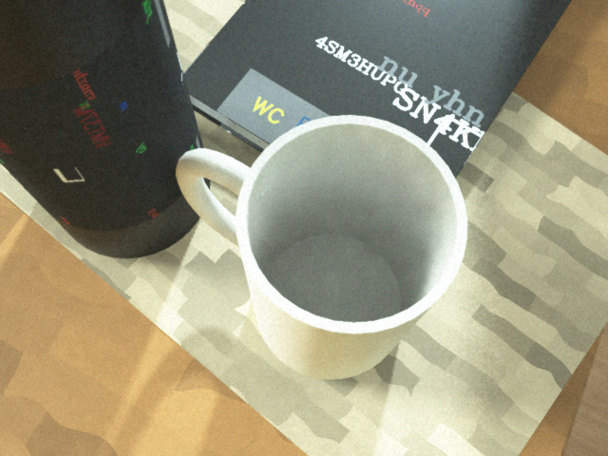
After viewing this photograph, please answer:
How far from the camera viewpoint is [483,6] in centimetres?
34.5

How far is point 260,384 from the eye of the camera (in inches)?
11.65

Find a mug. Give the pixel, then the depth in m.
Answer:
[336, 237], 0.315 m

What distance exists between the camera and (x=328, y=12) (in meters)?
0.342

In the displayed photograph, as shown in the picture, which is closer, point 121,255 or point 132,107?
point 132,107

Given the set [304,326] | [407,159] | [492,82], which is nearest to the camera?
[304,326]

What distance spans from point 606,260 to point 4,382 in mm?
281

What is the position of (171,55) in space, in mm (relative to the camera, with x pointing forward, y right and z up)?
(220, -43, 57)

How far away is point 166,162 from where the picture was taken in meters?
0.251

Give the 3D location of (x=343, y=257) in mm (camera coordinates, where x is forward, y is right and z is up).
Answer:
(312, 18, -14)

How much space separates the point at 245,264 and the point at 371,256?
4.88 inches

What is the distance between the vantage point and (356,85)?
0.328 m

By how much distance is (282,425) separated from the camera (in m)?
0.290

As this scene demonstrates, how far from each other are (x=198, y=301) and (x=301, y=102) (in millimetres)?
107

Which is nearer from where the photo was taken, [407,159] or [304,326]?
[304,326]

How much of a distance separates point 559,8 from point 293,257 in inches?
7.48

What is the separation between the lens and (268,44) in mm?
335

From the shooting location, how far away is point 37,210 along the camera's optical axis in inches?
12.63
